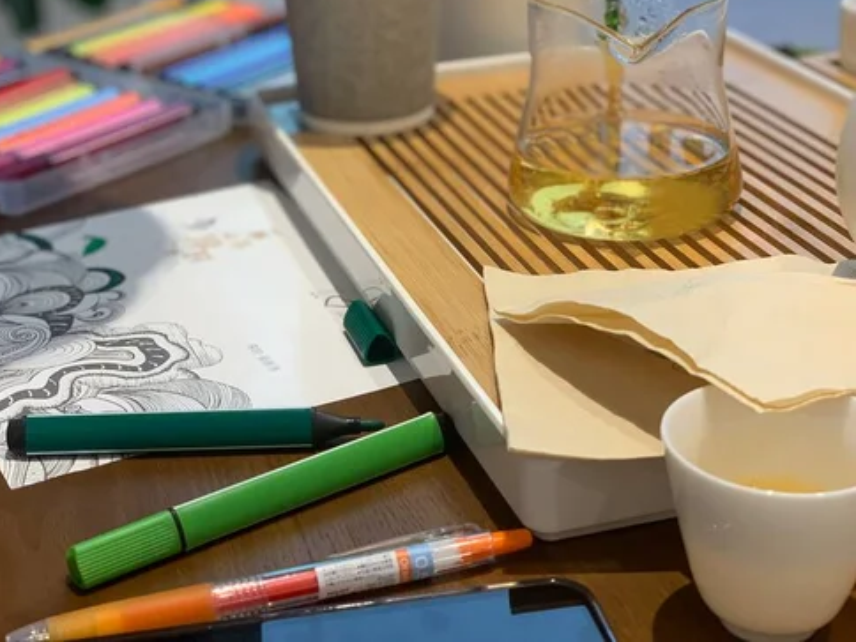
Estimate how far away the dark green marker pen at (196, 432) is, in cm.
47.9
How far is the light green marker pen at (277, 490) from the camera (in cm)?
44.1
